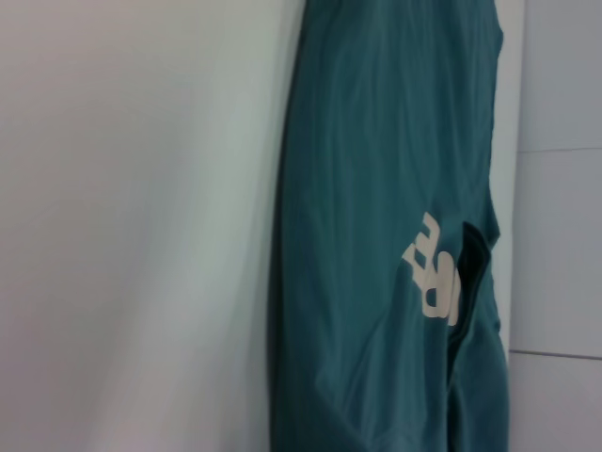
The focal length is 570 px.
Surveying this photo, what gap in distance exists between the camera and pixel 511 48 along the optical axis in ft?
3.108

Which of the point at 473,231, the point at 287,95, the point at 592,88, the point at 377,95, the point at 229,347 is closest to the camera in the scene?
the point at 229,347

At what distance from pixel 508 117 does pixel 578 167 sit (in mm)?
219

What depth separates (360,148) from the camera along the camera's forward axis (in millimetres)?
251

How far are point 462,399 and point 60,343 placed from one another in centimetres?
38.6

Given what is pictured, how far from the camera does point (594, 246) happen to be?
3.178 feet

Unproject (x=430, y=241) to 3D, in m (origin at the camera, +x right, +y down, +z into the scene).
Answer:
(0.090, 0.008, 0.380)

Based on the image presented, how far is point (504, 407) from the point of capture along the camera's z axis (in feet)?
1.553

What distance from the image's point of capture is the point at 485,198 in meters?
0.638

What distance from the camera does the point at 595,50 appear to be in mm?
1118

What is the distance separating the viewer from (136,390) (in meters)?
0.138

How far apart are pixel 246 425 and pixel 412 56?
0.791 ft

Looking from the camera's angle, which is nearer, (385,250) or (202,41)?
(202,41)

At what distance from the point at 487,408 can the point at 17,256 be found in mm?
437

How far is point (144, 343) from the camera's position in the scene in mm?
140

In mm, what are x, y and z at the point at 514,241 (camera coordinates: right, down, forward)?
(391, 21, 1028)

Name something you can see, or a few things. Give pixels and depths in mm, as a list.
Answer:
- shirt (376, 236): 276 mm

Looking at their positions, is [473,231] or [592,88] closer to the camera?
[473,231]
